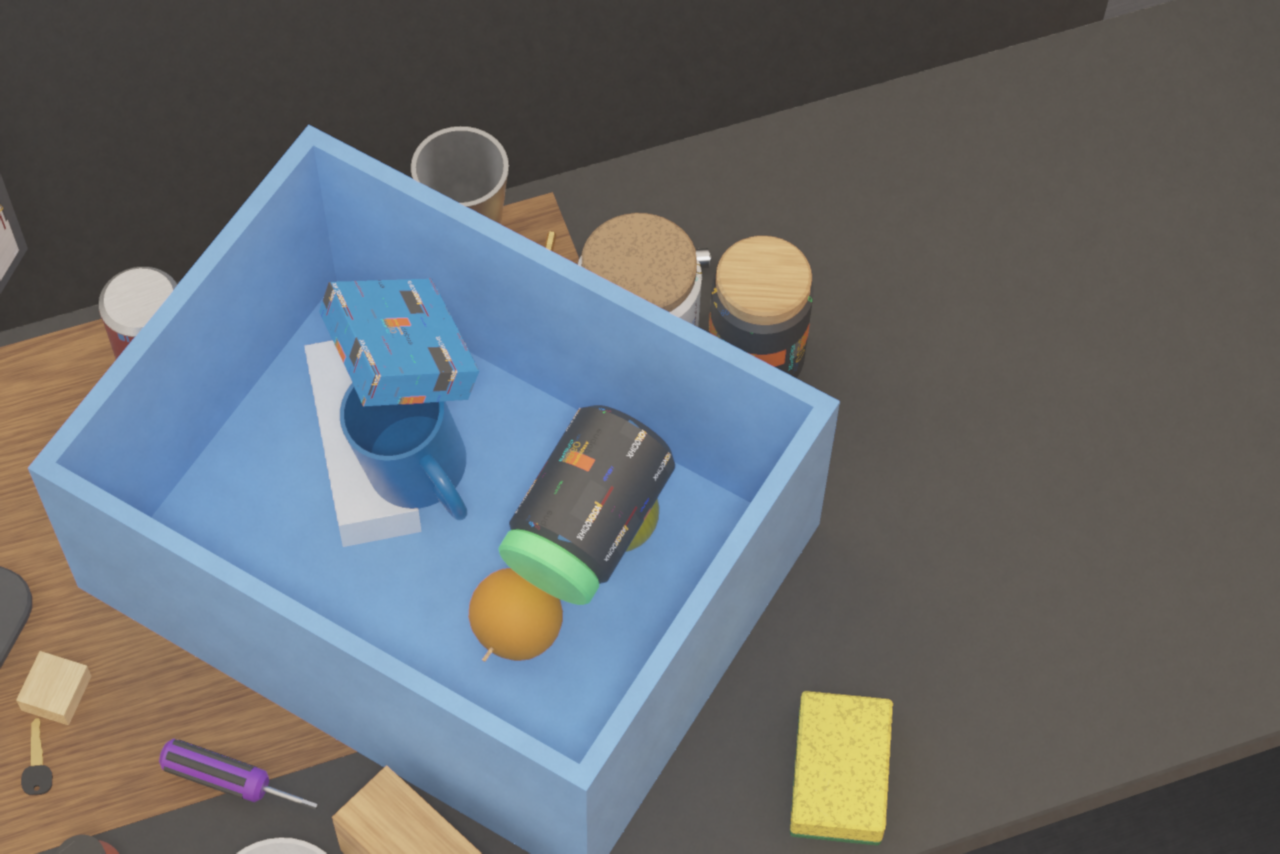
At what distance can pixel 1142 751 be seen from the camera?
1.654 metres

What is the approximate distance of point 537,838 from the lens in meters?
1.581

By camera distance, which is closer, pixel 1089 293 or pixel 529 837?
pixel 529 837

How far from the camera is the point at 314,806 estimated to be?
1.614m

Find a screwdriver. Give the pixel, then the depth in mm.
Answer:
(220,772), 1614 mm

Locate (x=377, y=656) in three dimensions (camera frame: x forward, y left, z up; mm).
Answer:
(1494, 154, -135)

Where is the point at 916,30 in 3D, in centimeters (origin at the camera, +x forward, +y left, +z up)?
(238.2, -25.9, 37.1)

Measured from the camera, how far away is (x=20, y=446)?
1.751m

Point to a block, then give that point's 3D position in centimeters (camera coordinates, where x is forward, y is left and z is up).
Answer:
[54, 688], at (164.6, 37.9, -16.9)

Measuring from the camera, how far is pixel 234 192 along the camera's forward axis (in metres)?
2.233

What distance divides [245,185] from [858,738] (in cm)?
87.8

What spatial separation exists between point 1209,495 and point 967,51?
0.812 meters

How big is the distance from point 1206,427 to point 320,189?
633 mm

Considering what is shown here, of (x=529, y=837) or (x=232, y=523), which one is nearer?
(x=529, y=837)

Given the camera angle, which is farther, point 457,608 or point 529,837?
point 457,608

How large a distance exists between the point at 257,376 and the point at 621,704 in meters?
0.433

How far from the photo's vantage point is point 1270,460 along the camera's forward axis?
1.759 m

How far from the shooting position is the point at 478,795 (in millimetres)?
1577

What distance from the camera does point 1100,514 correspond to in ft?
5.699
